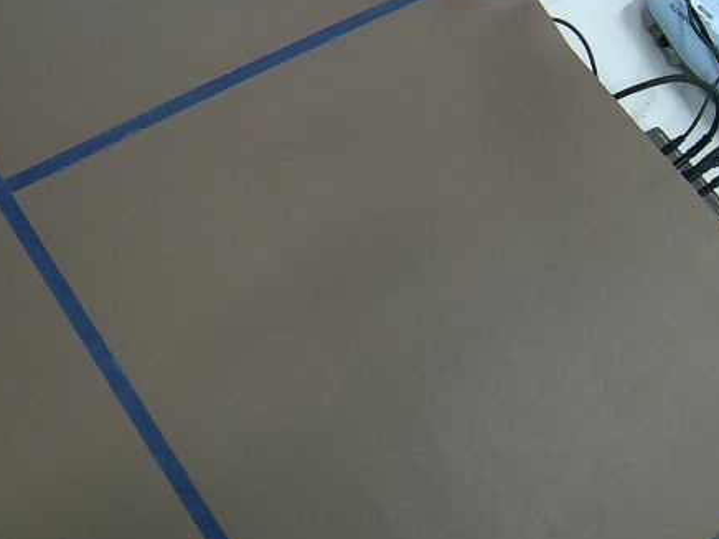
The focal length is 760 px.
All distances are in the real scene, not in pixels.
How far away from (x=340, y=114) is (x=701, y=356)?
27.7 cm

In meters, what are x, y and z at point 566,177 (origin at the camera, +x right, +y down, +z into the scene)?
(0.139, -0.062, 0.528)

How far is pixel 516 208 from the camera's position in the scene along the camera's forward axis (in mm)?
508

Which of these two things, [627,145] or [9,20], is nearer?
[9,20]

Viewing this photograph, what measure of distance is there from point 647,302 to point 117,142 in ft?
1.143

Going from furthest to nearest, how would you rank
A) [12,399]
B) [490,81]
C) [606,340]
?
[490,81] → [606,340] → [12,399]

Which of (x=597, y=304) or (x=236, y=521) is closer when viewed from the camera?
(x=236, y=521)

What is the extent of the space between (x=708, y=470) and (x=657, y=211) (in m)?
0.172

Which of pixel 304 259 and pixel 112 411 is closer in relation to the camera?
pixel 112 411

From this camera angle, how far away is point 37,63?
0.454 m

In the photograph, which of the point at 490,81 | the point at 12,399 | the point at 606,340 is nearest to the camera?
the point at 12,399

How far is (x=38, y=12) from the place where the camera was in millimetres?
468

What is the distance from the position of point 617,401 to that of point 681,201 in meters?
0.159

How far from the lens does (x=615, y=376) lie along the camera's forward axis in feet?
1.577

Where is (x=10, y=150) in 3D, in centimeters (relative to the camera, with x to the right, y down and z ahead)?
(-20.3, -6.9, 42.9)

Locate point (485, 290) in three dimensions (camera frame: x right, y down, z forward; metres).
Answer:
(0.077, 0.013, 0.479)

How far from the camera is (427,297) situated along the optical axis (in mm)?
467

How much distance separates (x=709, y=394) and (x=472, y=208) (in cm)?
18.6

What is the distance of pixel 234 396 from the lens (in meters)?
0.412

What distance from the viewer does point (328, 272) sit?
45.5cm

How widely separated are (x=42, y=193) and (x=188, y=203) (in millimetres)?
84

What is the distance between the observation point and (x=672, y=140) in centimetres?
64.3

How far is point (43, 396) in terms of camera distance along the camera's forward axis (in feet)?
1.260
